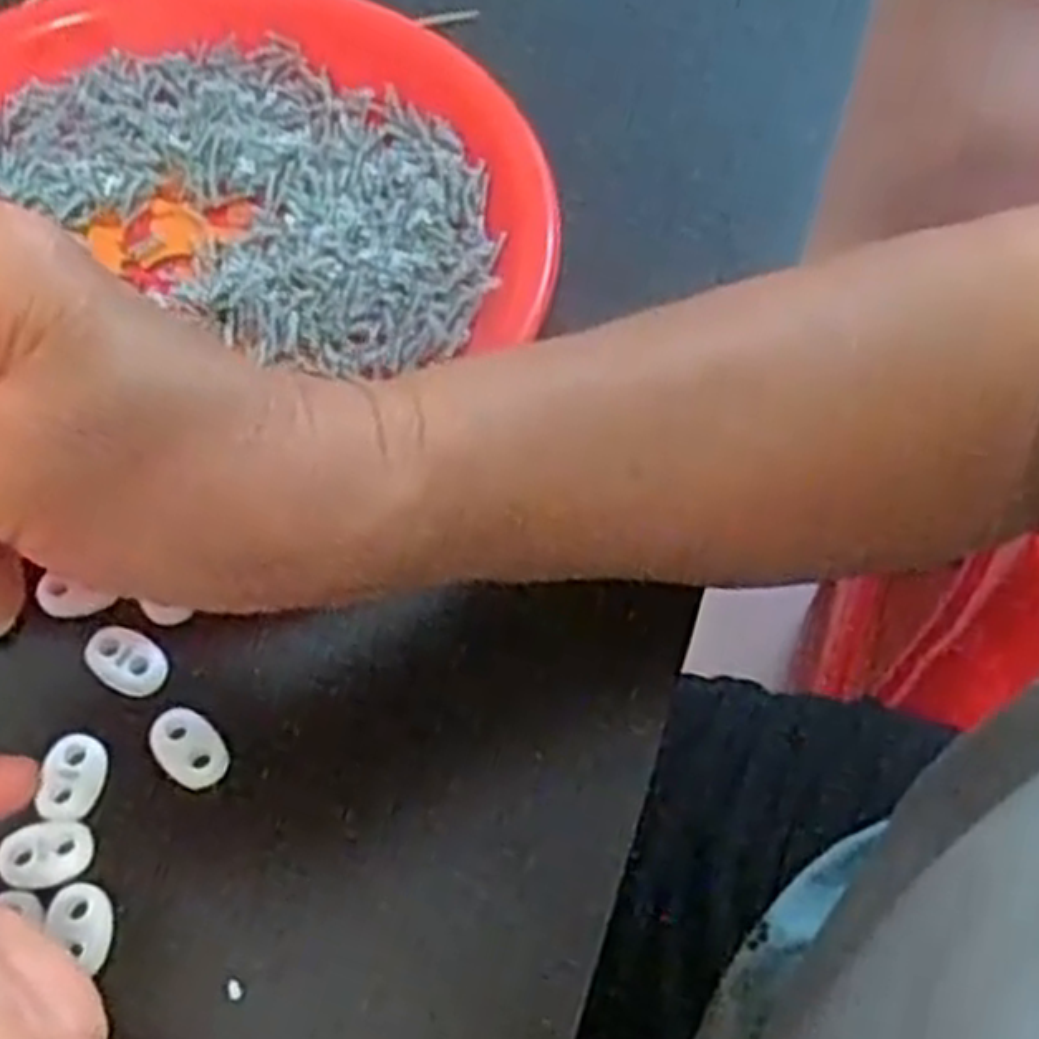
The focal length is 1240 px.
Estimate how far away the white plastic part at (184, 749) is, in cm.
31.3
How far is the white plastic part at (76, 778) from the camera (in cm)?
30.8
